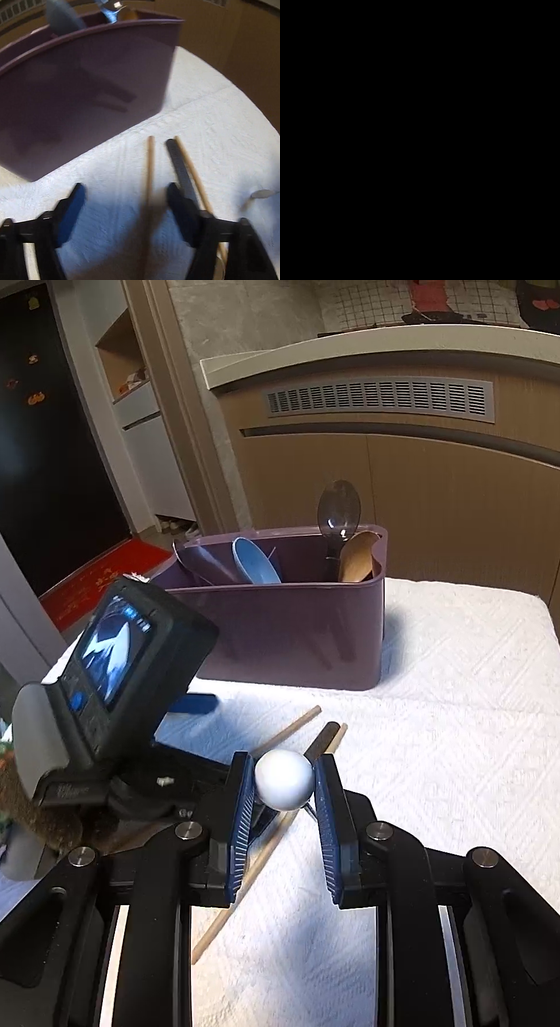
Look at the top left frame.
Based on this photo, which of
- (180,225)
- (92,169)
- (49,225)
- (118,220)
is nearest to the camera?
(49,225)

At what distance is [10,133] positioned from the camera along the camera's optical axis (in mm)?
65

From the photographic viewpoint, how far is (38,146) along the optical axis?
0.293 ft

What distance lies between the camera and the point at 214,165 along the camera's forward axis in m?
0.14

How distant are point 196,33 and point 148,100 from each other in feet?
2.00

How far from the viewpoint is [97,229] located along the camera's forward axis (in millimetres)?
99

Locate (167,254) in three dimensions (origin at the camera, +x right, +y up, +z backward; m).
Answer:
(0.025, -0.092, -0.091)

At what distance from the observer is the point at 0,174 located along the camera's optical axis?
0.360 feet

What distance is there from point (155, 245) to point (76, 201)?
0.07 metres

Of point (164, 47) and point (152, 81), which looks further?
point (152, 81)

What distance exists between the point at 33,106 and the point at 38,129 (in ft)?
0.07

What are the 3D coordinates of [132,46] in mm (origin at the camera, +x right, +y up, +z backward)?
(-3, 58, -78)

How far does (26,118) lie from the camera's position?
67mm

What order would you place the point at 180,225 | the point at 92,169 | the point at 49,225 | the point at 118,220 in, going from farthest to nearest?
the point at 92,169, the point at 118,220, the point at 180,225, the point at 49,225

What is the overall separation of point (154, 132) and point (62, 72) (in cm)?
10.8

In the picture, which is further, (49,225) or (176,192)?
(176,192)

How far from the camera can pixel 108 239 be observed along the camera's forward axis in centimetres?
9.6

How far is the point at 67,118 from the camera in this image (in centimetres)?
9.1

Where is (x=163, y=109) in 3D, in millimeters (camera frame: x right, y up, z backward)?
(28, 37, -171)

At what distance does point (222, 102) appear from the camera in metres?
0.19

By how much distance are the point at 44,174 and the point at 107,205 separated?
6.8 centimetres

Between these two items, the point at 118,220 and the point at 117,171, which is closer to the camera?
the point at 118,220

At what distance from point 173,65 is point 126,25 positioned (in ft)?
0.63
